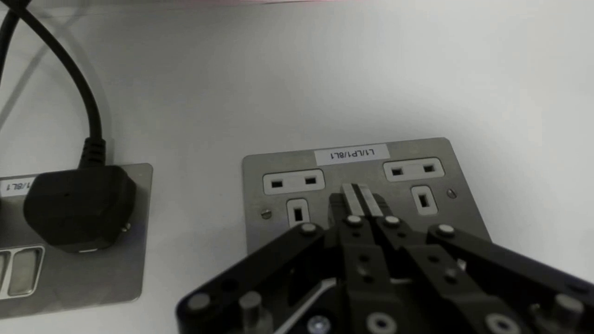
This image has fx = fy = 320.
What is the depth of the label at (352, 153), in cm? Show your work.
Physical size ≈ 5.1 cm
Endpoints: (315, 158), (388, 150)
Size in the image = √((388 − 315)² + (158 − 150)²) = 73 px
Distance = focal length × physical size ÷ size in the image = 320 × 5.1 ÷ 73 = 22.4 cm
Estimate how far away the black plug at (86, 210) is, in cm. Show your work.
Physical size ≈ 5.2 cm
Endpoints: (57, 171), (112, 244)
Size in the image = √((112 − 57)² + (244 − 171)²) = 91 px
Distance = focal length × physical size ÷ size in the image = 320 × 5.2 ÷ 91 = 18.3 cm
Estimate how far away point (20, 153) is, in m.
0.216
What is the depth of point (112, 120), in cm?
22.9
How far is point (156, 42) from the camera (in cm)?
26.6
